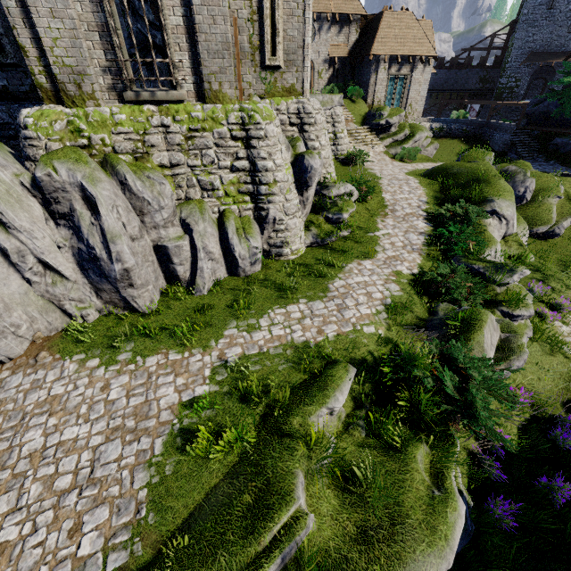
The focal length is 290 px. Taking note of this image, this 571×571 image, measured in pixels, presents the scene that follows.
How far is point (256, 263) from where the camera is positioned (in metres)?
9.98

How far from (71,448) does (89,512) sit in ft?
4.83

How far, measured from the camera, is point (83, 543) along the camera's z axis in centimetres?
457

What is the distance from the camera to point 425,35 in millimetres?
26484

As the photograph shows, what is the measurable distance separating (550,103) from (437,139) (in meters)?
9.95

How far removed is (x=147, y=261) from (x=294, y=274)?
4707 millimetres

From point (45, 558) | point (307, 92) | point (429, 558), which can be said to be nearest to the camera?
point (429, 558)

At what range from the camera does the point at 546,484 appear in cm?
683

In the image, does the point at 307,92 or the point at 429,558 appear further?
the point at 307,92

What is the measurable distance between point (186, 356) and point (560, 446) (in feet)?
33.9

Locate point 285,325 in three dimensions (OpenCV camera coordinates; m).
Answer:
(0.01, 1.15, 8.30)

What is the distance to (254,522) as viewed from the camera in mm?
4250

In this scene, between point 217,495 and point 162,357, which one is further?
point 162,357

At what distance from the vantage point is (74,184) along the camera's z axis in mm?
7434

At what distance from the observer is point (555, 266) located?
47.0 feet

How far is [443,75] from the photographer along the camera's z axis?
45.6 m

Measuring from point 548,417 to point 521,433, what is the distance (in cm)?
134

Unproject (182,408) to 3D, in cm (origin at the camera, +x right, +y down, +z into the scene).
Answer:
(-225, 268, 624)

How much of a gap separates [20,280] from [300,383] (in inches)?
319

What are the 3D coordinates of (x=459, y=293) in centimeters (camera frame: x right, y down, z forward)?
(579, 28, 948)

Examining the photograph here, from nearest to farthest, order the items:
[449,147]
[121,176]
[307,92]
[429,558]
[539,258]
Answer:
[429,558] < [121,176] < [307,92] < [539,258] < [449,147]

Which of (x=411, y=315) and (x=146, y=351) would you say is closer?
(x=146, y=351)

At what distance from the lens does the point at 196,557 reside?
407 cm
